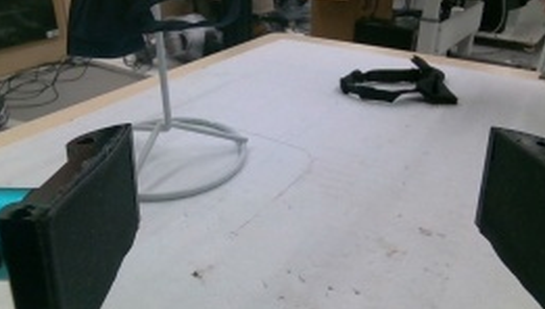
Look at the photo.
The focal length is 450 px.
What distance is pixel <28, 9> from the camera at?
256.4 cm
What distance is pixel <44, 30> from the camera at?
268.6 cm
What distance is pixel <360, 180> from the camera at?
35.0 cm
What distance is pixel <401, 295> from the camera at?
24.7 cm
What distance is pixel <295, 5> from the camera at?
351.7 cm
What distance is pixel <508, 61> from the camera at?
261.4 cm
